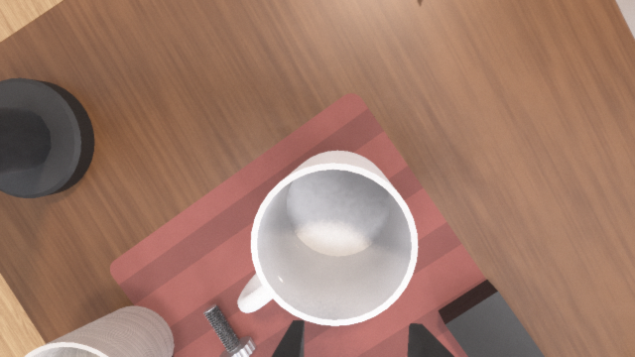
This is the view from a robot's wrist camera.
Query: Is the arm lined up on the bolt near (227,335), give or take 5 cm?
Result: No.
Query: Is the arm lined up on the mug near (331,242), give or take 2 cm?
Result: No.
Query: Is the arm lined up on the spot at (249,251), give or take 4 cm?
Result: No.
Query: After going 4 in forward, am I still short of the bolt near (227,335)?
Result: Yes.
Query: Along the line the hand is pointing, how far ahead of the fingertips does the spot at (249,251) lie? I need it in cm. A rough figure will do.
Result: Close to 21 cm.
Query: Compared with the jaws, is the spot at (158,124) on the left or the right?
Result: From what I can see, left.
